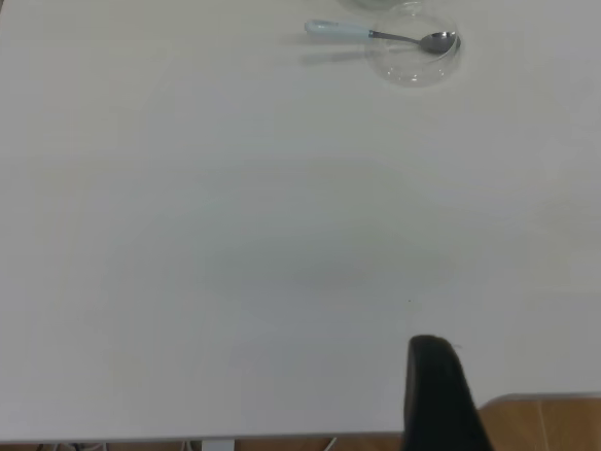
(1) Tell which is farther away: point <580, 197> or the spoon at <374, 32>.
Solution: The spoon at <374, 32>, by depth.
